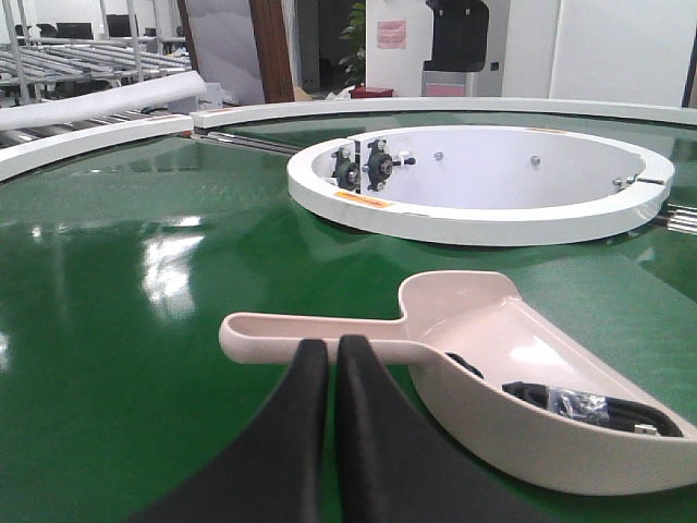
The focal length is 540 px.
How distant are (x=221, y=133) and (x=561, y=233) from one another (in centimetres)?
91.7

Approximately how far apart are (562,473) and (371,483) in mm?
262

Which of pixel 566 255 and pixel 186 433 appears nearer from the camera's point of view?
pixel 186 433

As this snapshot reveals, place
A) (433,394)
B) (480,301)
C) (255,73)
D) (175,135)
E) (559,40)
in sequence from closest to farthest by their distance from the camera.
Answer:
(433,394)
(480,301)
(175,135)
(255,73)
(559,40)

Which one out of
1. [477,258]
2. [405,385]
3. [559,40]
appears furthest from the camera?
[559,40]

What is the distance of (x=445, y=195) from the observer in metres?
1.162

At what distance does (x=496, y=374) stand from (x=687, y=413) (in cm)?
12.3

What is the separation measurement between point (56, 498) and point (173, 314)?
203 mm

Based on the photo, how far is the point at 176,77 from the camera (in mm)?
1749

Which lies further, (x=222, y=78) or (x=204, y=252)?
(x=222, y=78)

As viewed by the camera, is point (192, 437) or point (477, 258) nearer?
point (192, 437)

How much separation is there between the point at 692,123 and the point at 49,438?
1532 millimetres

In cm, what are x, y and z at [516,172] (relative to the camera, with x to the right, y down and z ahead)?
(38.3, -13.8, 112.7)

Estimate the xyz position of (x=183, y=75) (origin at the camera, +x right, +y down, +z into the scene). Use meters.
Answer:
(-0.481, -0.529, 1.764)

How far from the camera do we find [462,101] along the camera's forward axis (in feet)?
5.463

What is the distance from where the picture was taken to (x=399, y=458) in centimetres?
7.9

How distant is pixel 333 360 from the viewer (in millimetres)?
162

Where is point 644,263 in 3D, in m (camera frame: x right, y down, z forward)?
(0.332, 0.026, 0.579)

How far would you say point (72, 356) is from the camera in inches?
17.05

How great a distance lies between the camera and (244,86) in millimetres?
1992

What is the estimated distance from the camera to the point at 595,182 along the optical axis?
0.980 meters

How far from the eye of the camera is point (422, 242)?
640mm

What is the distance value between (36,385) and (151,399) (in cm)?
9.1
